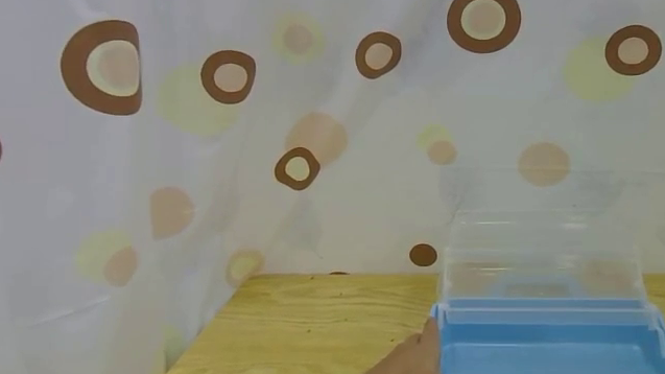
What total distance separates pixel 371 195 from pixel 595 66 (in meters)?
0.389

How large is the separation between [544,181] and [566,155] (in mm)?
53

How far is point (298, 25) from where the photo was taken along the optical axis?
693 millimetres

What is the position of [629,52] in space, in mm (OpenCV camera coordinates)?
(387, -193, 602)

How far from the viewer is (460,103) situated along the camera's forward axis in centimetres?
70.4

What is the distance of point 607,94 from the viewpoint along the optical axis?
64.1cm

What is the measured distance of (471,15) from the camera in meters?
0.645

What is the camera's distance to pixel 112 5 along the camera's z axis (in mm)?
563

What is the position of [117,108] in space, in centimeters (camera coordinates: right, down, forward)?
(-20.6, -8.9, 56.6)

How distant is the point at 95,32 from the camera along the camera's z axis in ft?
1.785

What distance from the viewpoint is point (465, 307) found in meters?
0.622

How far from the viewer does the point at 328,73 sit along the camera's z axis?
0.723m

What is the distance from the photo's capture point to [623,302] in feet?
1.872

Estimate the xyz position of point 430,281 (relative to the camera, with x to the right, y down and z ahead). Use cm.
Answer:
(15.2, 16.1, 80.9)

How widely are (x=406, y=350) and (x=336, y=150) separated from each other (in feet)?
1.159
